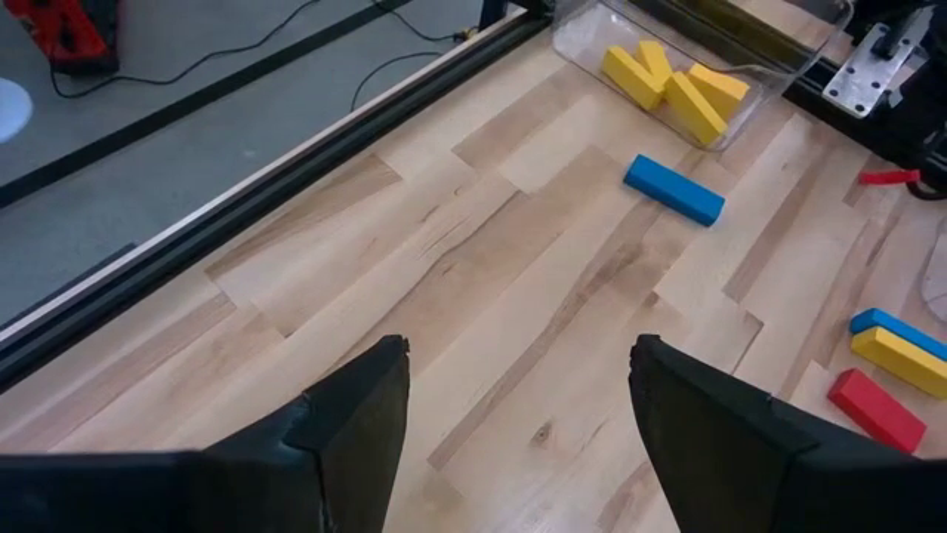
Query: In the camera view, which way is the blue block seen at (653, 178) from the red block seen at (890, 422): left or right?
Result: left
Query: Would 9.8 cm of travel straight ahead put the fingertips further forward than the red block seen at (890, 422)? (Y/N)
Result: N
Query: Image-space vertical direction needed to move the red block seen at (890, 422) onto the blue block seen at (653, 178): up or down?
Result: up
Query: Would a 50 cm forward shift leave the gripper's fingertips beyond the blue block seen at (653, 178)? (Y/N)
Result: Y
